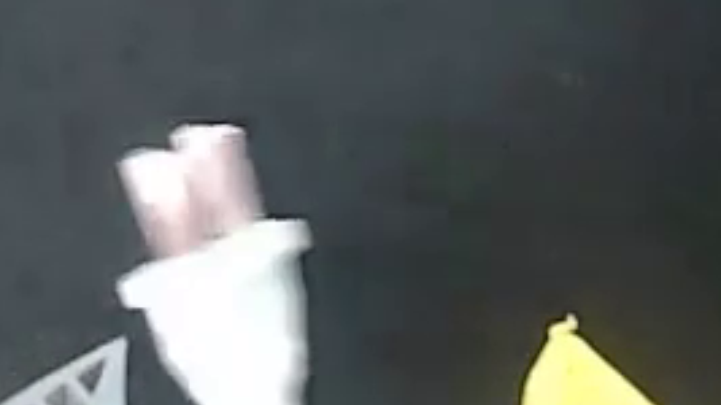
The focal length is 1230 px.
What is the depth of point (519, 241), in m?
0.173
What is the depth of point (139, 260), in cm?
17.1
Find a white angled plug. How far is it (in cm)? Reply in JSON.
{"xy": [236, 336], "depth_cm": 16.8}
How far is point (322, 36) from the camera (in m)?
0.171
